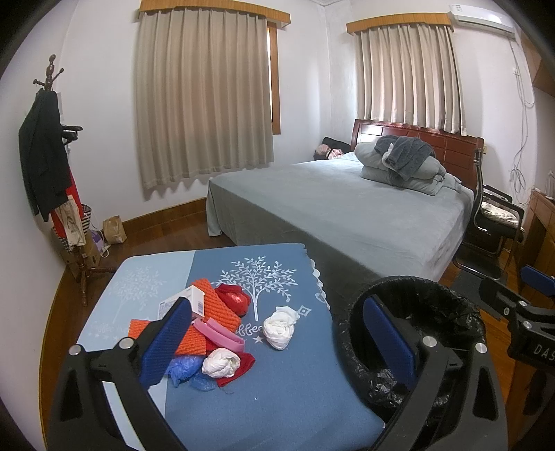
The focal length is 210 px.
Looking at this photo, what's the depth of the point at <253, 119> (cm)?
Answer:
210.5 cm
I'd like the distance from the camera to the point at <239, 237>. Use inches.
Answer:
58.6 in
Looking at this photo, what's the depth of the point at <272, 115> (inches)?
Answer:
91.1 in
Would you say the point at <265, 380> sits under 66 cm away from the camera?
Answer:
Yes
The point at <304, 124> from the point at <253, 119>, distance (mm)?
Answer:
868 mm
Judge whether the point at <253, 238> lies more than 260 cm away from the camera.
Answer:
No
